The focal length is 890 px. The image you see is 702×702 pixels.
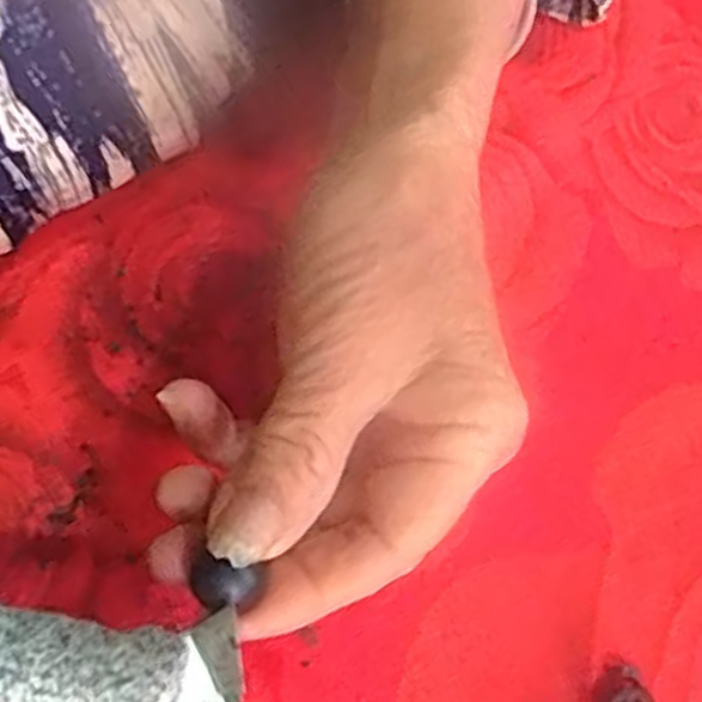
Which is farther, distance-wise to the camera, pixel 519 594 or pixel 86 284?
pixel 86 284

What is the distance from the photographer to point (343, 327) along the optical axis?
0.196 meters

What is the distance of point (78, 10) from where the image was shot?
0.773ft

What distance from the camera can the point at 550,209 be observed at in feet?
0.953

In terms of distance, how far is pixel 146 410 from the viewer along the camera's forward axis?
261 millimetres

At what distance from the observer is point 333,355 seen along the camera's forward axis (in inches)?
7.71

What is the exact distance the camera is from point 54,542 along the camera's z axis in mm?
246

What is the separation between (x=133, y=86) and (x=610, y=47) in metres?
0.161

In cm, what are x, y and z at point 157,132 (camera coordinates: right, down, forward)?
(-5.5, -6.3, 27.3)

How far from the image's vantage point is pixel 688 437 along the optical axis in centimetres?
25.5

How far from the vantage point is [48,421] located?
256 millimetres

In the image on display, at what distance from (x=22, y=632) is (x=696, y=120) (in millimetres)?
257

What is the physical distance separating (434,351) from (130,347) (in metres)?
0.106

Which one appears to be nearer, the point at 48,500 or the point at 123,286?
the point at 48,500

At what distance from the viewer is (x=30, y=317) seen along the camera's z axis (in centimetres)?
27.0

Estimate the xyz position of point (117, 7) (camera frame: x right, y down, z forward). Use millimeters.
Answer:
(-58, -86, 242)

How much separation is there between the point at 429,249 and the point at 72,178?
111 millimetres

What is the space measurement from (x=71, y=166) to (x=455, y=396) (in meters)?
0.126

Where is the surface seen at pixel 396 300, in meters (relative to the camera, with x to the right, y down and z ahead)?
(0.010, -0.011, 0.201)

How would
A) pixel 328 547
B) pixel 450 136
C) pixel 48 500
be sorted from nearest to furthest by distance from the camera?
1. pixel 328 547
2. pixel 450 136
3. pixel 48 500

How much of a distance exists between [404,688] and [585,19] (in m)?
0.225

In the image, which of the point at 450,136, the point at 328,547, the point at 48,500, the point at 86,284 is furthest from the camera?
the point at 86,284
